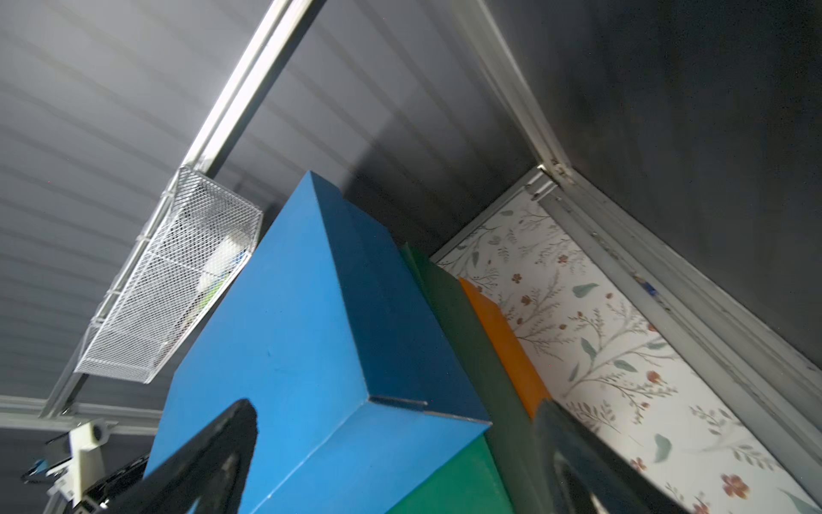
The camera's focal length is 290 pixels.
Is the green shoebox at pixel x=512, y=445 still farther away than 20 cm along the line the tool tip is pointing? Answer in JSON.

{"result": false}

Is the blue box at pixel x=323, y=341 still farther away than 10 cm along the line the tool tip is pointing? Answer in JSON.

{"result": false}

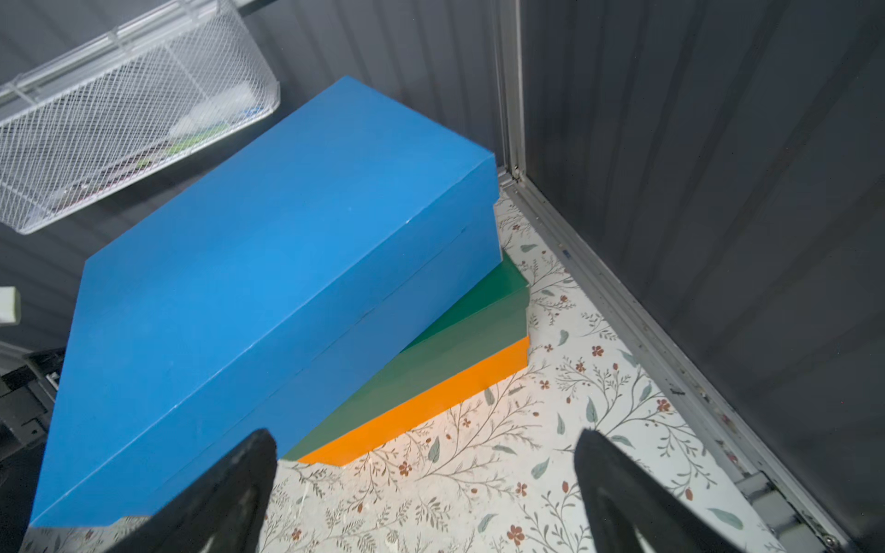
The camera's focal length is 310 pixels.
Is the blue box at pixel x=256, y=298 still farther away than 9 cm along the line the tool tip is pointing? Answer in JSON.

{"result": true}

